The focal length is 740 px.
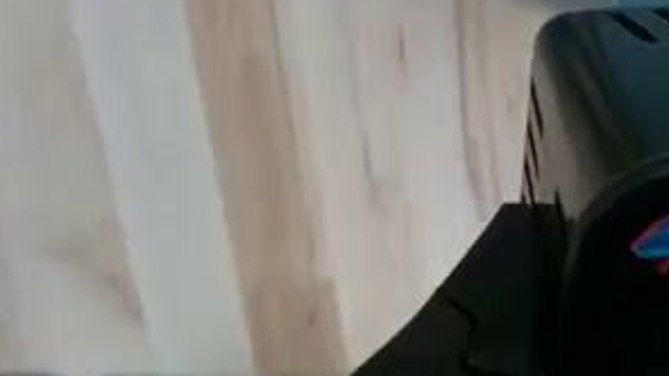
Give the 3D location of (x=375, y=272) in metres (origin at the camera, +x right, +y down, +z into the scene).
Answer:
(0.021, 0.040, 0.361)

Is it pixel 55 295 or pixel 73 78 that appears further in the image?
pixel 55 295

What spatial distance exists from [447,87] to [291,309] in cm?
13.0

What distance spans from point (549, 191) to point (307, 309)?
0.894 feet

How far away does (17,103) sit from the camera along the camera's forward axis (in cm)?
32.4

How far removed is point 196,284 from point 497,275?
0.961 feet

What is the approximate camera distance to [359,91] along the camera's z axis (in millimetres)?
325

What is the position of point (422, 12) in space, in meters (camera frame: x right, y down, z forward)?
(0.038, -0.076, 0.312)

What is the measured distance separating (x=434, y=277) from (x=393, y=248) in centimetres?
2.6

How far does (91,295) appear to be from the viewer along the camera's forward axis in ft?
1.179

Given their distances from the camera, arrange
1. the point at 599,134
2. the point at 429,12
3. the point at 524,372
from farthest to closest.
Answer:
the point at 429,12
the point at 599,134
the point at 524,372

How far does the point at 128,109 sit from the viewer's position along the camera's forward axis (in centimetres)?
32.6

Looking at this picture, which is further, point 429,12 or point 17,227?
point 17,227

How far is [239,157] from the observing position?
33.6cm

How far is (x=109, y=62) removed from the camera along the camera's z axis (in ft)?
1.044

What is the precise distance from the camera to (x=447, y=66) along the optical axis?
32.2 cm

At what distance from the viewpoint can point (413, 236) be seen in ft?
1.162

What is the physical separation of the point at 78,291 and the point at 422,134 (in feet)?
0.551

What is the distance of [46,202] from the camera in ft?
1.121

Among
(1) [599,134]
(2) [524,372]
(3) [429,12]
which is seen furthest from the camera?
(3) [429,12]

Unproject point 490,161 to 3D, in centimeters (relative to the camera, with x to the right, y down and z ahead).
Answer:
(7.4, -1.2, 34.0)
